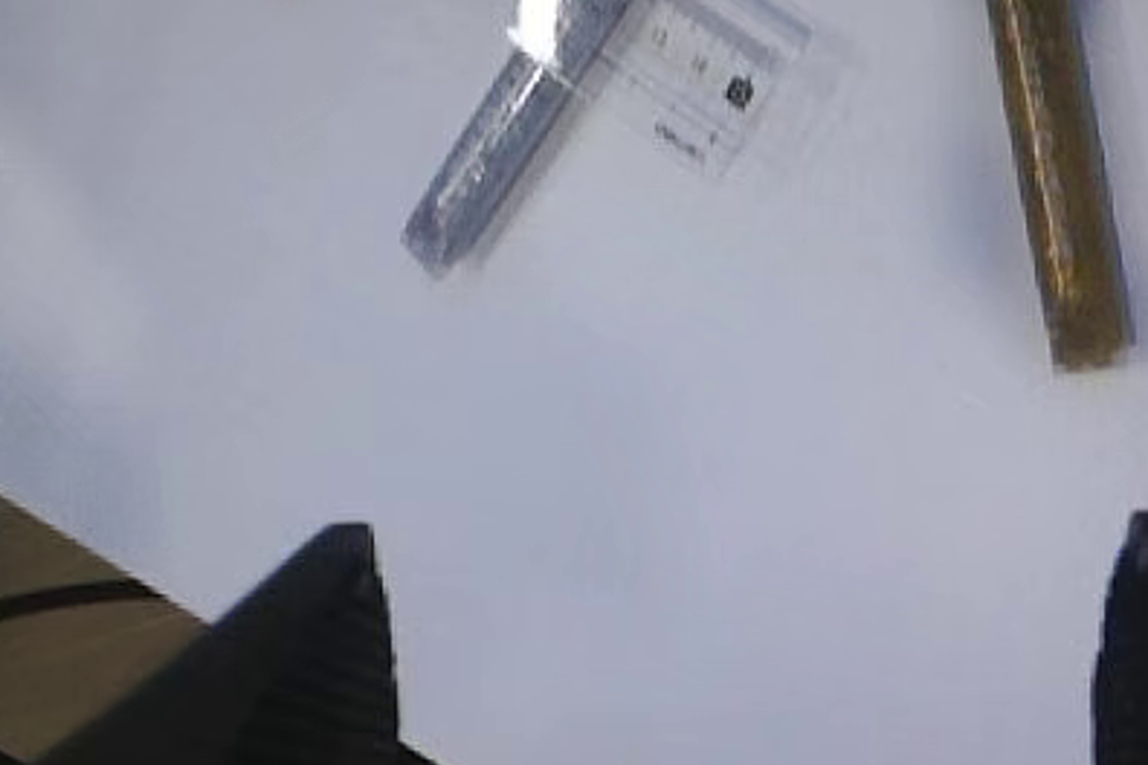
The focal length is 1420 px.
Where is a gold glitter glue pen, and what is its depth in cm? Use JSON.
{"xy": [1030, 18], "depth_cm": 26.2}
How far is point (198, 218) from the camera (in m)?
0.344
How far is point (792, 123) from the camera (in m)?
0.292
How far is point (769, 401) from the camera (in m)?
0.302
